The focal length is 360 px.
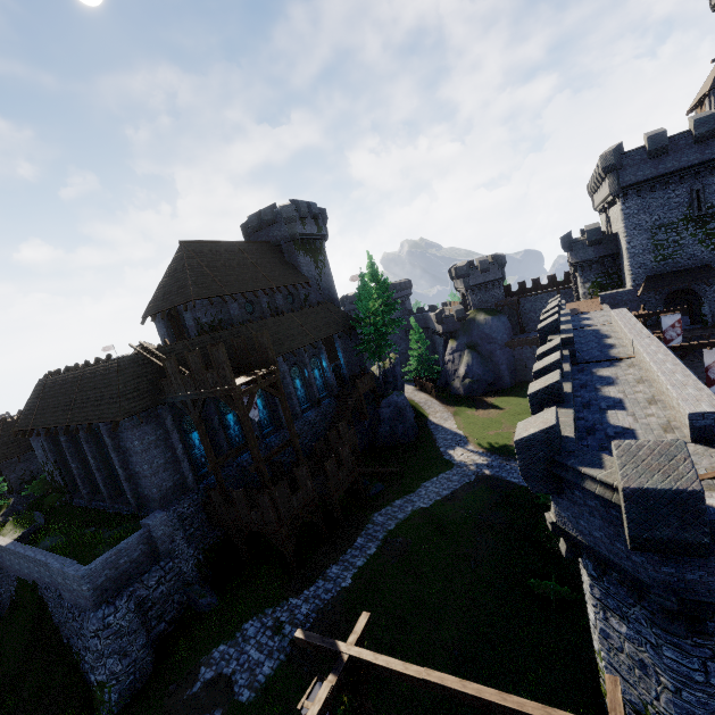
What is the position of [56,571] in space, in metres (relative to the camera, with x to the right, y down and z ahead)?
(-15.08, 10.71, 18.20)

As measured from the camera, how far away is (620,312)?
86.9 ft

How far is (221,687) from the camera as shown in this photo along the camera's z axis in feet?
49.6

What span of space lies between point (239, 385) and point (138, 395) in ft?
24.0

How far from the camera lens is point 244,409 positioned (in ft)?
60.3

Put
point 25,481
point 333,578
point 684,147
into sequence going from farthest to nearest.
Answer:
point 25,481, point 684,147, point 333,578

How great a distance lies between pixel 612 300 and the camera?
35947 millimetres

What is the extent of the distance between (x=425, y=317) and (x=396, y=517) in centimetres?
4582

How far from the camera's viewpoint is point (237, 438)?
26.4 meters

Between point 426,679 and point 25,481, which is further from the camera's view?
point 25,481

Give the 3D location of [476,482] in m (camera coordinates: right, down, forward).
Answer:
(9.68, 10.13, 29.38)

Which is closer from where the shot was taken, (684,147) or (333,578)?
(333,578)

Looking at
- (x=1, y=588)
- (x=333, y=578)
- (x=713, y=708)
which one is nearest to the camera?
(x=713, y=708)

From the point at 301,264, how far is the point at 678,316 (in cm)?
3345

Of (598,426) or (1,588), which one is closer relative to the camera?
(598,426)

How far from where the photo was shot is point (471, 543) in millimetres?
22662

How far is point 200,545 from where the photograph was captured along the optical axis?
2165 centimetres

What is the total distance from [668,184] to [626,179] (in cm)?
327

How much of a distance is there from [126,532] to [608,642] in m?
22.3

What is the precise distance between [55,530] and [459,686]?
90.1ft

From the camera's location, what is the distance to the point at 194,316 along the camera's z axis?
2879 centimetres

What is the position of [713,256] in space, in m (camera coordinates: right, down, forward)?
(31.13, -8.84, 31.79)

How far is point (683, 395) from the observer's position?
39.9 ft
